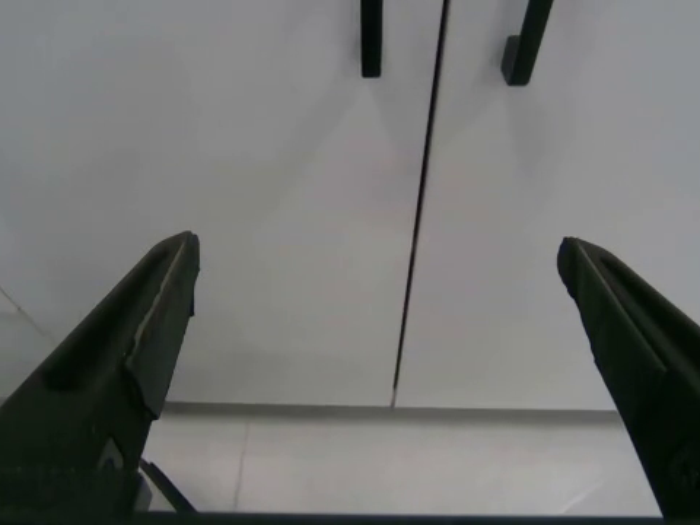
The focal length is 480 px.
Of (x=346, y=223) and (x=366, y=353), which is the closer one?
(x=346, y=223)

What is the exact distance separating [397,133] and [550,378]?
0.377m

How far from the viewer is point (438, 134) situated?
31.0 cm

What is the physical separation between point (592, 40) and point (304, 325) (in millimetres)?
341

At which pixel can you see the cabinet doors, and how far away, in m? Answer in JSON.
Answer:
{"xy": [318, 219], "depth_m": 0.370}

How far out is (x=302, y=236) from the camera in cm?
38.6

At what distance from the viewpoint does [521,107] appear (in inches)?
11.51

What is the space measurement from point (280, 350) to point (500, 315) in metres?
0.233

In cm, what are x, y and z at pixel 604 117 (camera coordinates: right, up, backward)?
(15.8, 9.0, -29.6)

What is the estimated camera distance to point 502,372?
0.538 meters

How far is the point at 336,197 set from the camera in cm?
35.3

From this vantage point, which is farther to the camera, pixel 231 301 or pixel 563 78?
pixel 231 301

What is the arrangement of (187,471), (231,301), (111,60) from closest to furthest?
(111,60) → (231,301) → (187,471)

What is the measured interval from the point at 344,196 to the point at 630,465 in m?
0.586

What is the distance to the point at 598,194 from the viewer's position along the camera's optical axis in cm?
34.3

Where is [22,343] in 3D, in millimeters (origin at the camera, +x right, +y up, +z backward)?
(-369, -91, -532)

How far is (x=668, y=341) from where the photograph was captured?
88mm

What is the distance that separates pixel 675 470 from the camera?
8.2cm
